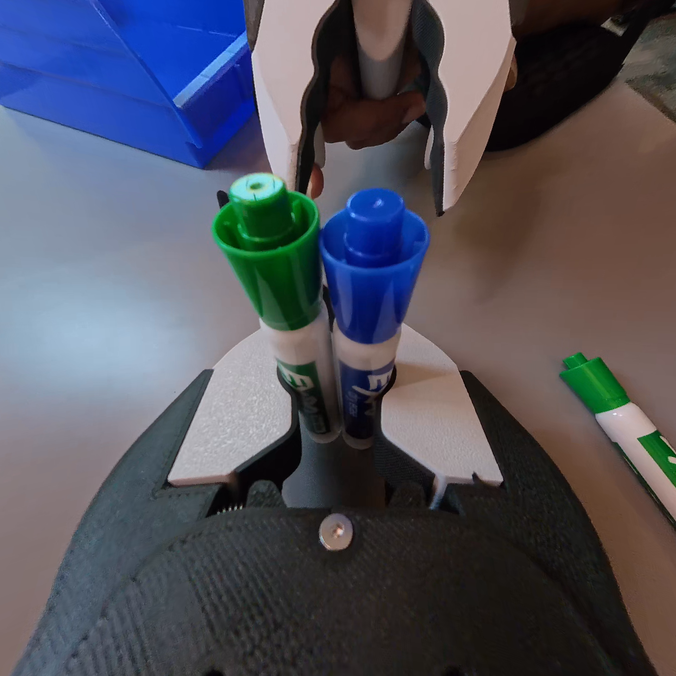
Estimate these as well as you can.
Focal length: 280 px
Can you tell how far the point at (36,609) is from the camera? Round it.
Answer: 5 inches
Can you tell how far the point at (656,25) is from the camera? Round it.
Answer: 62 inches
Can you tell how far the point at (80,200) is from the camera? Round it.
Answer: 9 inches
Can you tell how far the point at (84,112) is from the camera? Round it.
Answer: 9 inches
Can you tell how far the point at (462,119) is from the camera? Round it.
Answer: 4 inches
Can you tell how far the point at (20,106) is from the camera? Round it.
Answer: 11 inches
